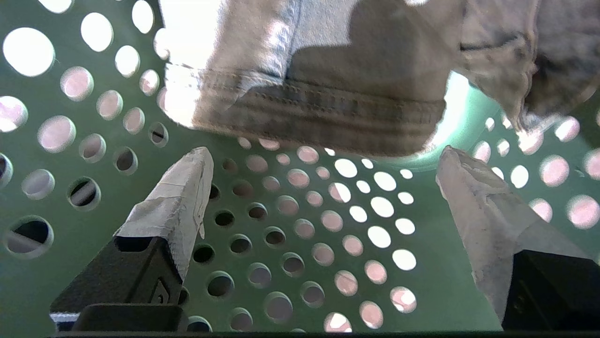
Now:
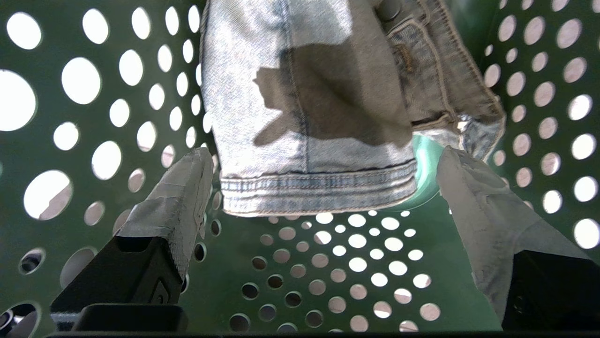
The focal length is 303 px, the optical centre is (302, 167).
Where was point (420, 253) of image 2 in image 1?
[411, 226]
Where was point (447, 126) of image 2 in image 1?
[512, 63]
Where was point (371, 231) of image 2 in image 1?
[359, 184]
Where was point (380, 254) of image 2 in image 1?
[362, 215]
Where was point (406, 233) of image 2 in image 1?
[403, 198]
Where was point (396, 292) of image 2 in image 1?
[368, 264]
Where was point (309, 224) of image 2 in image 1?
[285, 158]
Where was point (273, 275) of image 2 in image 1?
[221, 209]
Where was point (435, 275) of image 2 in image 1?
[422, 257]
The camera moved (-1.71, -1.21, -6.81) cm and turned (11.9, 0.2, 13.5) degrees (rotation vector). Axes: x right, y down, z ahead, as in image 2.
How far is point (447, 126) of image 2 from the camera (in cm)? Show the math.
In image 1: (512, 63)
Lens distortion: small
Without the rotation = (512, 63) rotated by (-11.9, -0.2, -13.5) degrees = (477, 87)
Parallax in y = 87 - 126 = -39 px
Pixels from centre = 87 - 167 = -80 px
Depth = (focal length * move down - pixels from centre * move ahead) / parallax = (303 * (-1.21) - (-80) * (-6.81)) / (-39) = (-366.63 - 544.8) / (-39) = -911.43 / (-39) = 23.4 cm
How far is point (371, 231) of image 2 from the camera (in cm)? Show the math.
In image 1: (359, 184)
Lens distortion: small
Without the rotation = (359, 184) rotated by (-11.9, -0.2, -13.5) degrees = (370, 234)
Parallax in y = 234 - 231 = 3 px, too small to triangulate
Depth by eye ~ 30.9 cm
